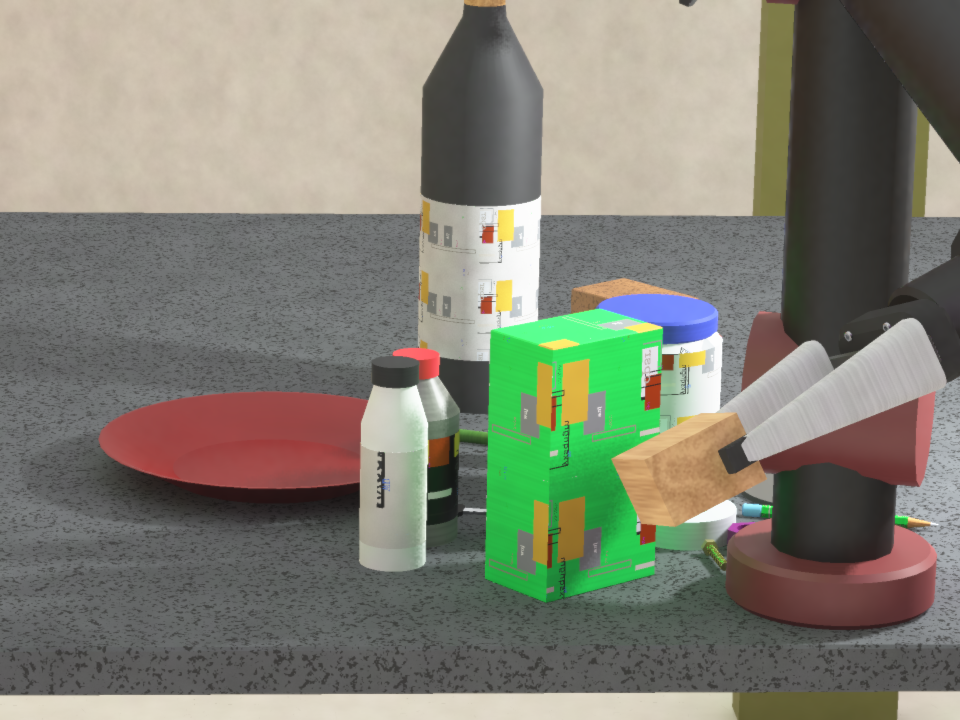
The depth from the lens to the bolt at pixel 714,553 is 2.27 m.
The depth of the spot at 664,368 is 2.34 m.
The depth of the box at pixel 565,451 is 2.17 m.
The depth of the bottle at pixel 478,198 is 2.56 m.
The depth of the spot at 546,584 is 2.19 m.
